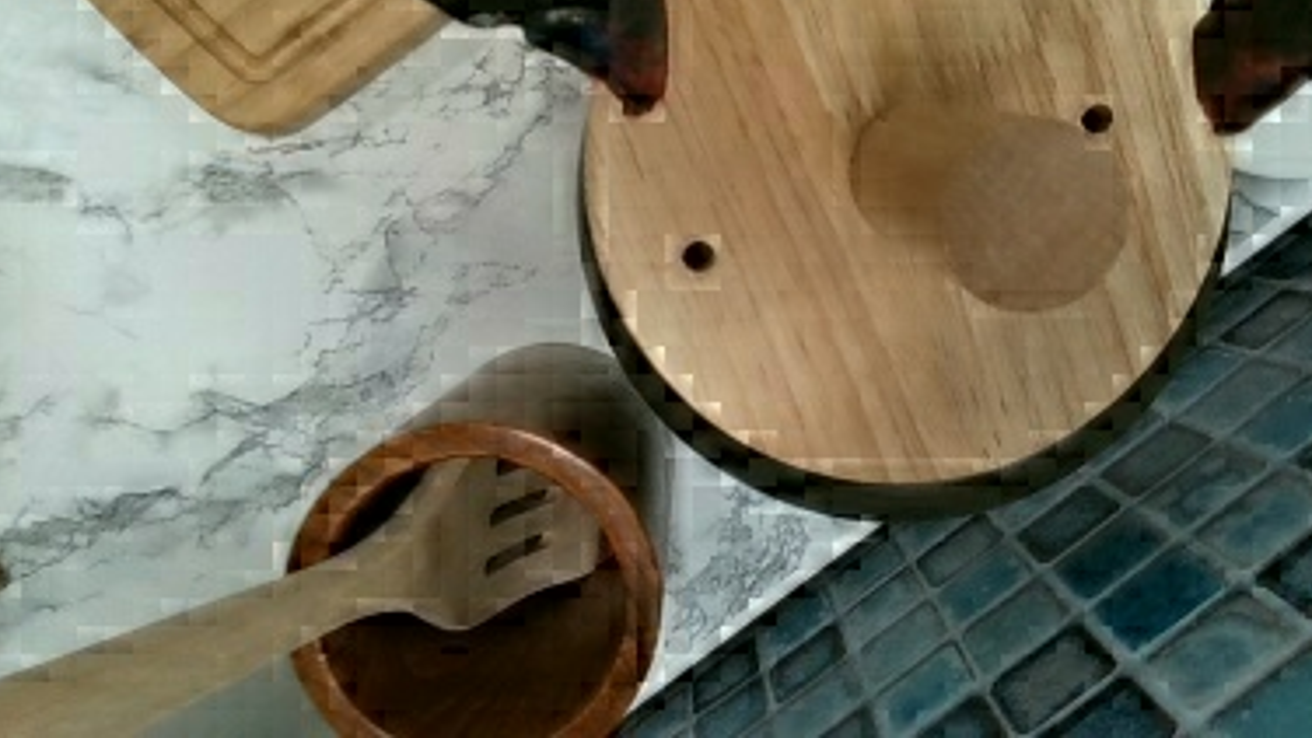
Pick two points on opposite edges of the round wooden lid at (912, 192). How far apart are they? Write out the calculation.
Physical size ≈ 14.3 cm
Endpoints: (586, 192), (1226, 192)
Size in pixels = 1226 − 586 = 640 px
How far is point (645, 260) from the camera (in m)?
0.234
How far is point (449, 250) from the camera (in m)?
0.394
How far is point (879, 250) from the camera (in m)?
0.238
